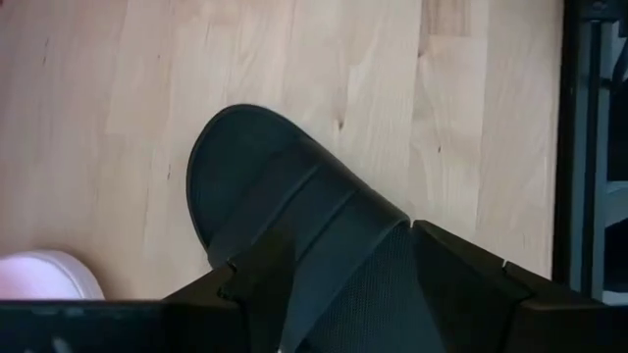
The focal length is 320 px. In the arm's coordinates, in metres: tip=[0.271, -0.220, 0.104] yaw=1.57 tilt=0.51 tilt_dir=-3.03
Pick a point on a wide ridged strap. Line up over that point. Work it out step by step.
Wide ridged strap: pixel (293, 212)
Going straight down, the gripper lands at: (343, 233)
Error right in the picture ≈ -0.028 m
Error up in the picture ≈ 0.012 m
Picture right, in the arm's axes = (cos(yaw), sin(yaw)) = (cos(1.57), sin(1.57)) = (0.001, 1.000)
Picture up, in the arm's axes = (-sin(yaw), cos(yaw)) = (-1.000, 0.001)
Move = error right × picture right + error up × picture up = -0.028 × (0.001, 1.000) + 0.012 × (-1.000, 0.001) = (-0.012, -0.028) m
Goal = tip + move = (0.271, -0.220) + (-0.012, -0.028) = (0.259, -0.248) m
Distance to move = √((-0.012)² + (-0.028)²) = 0.030 m
Already lined up (within 0.02 m)? 0.030 ≥ 0.02, so no
